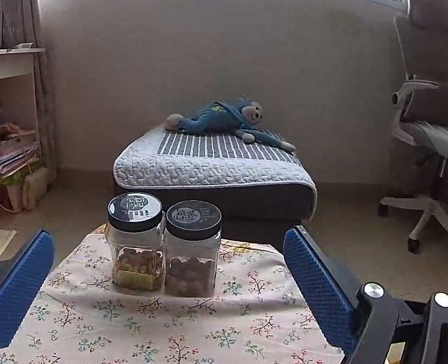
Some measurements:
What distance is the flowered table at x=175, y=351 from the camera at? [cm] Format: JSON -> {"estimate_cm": 39.0}
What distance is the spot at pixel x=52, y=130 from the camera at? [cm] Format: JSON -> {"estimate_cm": 126.0}
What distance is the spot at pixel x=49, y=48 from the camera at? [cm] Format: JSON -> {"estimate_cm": 112.1}
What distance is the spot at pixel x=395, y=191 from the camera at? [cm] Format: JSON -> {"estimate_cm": 146.5}
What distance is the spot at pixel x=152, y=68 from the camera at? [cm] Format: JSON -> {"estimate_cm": 121.0}
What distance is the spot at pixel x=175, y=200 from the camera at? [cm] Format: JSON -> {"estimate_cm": 77.2}
